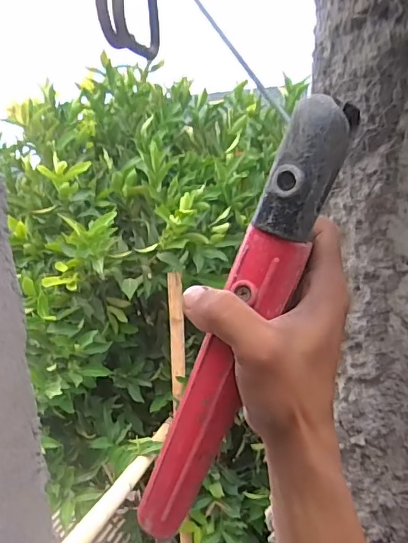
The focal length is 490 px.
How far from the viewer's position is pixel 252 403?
0.839ft

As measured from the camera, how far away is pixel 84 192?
2.792 m

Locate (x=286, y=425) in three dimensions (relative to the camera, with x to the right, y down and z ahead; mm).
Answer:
(44, 87, 256)

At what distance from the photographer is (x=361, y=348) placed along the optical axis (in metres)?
0.413

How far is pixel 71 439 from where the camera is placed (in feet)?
8.539

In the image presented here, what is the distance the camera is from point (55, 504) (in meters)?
2.145

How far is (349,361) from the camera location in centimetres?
42.6

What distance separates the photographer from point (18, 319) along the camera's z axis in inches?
15.42

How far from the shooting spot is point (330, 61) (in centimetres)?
42.6

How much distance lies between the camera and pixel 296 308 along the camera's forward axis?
0.275 meters
